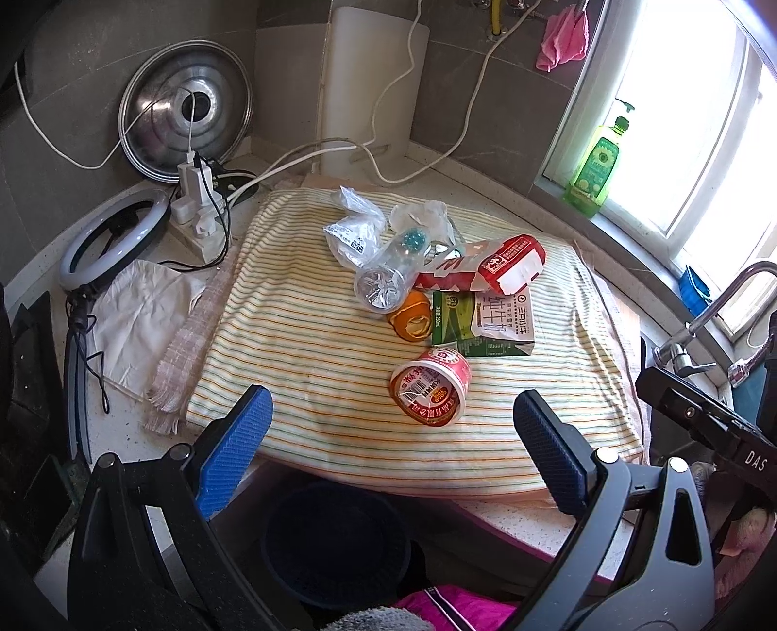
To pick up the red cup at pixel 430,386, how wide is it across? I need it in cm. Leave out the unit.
7.6
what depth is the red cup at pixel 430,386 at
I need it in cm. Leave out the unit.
27.4
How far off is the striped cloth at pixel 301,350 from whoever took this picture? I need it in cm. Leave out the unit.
30.1
